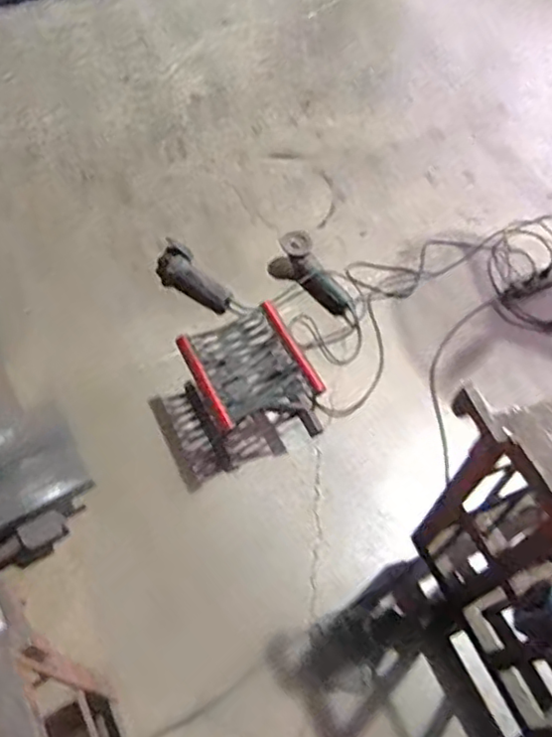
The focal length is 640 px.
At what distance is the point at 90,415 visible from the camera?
1.64 meters

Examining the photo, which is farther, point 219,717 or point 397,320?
point 397,320

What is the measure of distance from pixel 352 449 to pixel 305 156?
116.4 centimetres

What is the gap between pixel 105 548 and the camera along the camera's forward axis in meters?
1.51

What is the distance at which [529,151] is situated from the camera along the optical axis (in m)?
2.22

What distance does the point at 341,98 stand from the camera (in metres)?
2.27

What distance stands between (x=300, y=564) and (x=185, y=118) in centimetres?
167.0

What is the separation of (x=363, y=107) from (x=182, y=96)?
687 millimetres

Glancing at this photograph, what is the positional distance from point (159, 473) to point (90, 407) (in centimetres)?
25.6

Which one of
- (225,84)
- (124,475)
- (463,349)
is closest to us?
(124,475)

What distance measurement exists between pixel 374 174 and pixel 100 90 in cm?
110.1

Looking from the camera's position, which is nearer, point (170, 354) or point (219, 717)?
point (219, 717)

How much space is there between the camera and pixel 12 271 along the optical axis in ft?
6.39

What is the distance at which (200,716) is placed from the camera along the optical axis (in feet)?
4.35

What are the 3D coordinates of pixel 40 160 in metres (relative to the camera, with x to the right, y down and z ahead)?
(-0.823, -0.723, 2.210)

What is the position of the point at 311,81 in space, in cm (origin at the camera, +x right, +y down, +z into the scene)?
(12.4, -102.6, 232.9)

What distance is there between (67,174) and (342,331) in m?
1.12

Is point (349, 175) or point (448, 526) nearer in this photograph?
point (448, 526)

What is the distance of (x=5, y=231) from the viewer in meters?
2.04

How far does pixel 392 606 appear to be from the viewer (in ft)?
4.66

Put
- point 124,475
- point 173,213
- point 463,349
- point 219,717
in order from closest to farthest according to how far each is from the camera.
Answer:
point 219,717, point 124,475, point 463,349, point 173,213

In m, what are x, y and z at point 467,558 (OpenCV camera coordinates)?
(0.405, 0.405, 1.362)

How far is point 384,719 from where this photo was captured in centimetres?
129.1
